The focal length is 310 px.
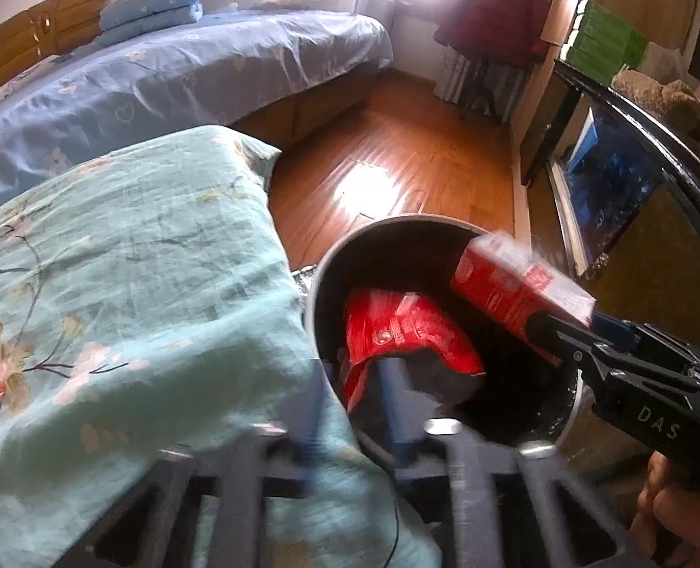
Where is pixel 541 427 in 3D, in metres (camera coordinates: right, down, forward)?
(0.129, 0.097, 0.166)

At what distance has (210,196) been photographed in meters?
0.192

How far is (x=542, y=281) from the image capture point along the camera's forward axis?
0.153 metres

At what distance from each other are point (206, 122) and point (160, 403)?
61.8cm

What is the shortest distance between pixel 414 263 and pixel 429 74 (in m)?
2.271

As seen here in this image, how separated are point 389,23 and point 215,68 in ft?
5.459

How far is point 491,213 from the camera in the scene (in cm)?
105.7

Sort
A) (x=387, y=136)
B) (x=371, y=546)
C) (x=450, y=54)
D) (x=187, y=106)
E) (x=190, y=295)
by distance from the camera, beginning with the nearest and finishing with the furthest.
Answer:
(x=371, y=546)
(x=190, y=295)
(x=187, y=106)
(x=387, y=136)
(x=450, y=54)

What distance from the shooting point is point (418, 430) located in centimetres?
7.7

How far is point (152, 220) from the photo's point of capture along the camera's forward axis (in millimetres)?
173

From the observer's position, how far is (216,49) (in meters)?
0.474

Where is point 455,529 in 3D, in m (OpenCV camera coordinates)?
(0.021, 0.048, 0.045)

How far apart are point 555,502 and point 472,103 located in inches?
89.09

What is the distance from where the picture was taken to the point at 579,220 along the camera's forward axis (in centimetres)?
56.4

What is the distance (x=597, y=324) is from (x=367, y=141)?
1.243 metres

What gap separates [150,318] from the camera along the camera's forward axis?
0.135m

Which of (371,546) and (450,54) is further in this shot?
(450,54)

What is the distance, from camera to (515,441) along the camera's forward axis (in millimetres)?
180

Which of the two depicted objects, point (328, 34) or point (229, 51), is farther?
point (328, 34)

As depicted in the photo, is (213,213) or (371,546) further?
(213,213)

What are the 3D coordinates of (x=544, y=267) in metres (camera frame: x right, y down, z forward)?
(0.117, -0.010, 0.164)

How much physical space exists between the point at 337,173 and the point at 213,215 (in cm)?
92.6

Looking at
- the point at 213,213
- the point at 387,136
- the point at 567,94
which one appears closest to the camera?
the point at 213,213
